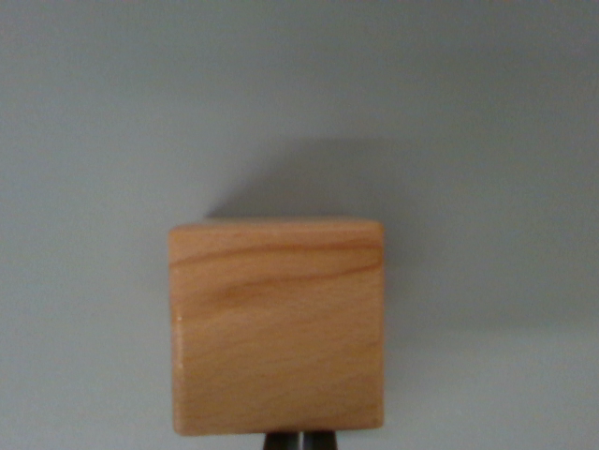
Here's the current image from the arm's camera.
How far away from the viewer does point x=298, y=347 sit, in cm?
11.7 cm, roughly.

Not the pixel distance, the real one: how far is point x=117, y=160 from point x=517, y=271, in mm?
roughly 115 mm

